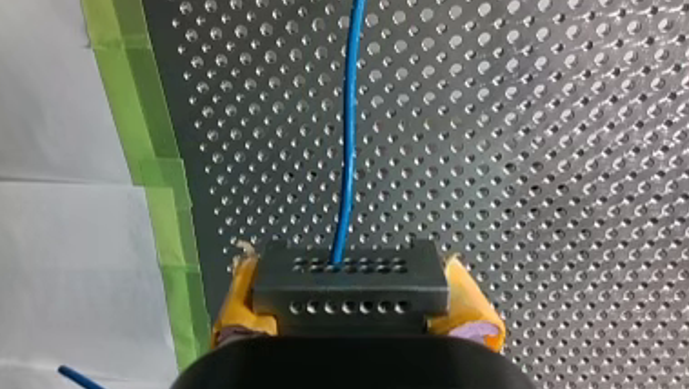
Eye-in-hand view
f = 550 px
closer to viewer the point at [313, 35] vs the point at [584, 355]: the point at [313, 35]
lens-to-perforated table located at [544, 153] distance: 427 mm
the point at [286, 117] camera range: 443 mm
the point at [513, 106] camera depth: 415 mm
the point at [186, 177] distance from lens: 479 mm
lens-to-point at [29, 11] distance: 438 mm
the point at [175, 19] depth estimate: 424 mm
